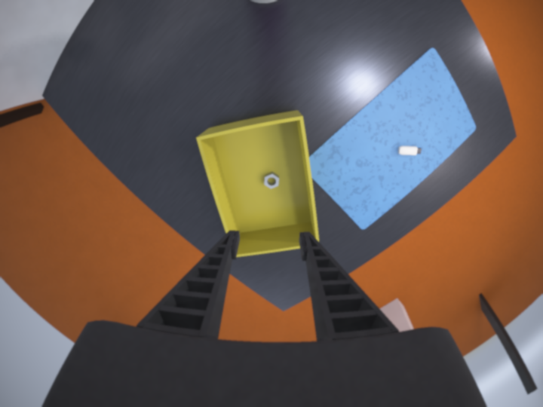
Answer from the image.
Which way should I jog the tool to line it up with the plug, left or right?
right
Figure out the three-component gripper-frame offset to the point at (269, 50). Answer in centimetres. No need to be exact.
left: 0, then up: 16, then forward: 30
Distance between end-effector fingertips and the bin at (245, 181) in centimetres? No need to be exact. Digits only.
32
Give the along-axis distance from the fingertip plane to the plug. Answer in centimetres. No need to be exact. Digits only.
29
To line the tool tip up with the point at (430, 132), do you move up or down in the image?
up
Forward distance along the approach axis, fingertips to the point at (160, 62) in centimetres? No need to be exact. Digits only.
30
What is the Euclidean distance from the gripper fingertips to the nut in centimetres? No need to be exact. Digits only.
31
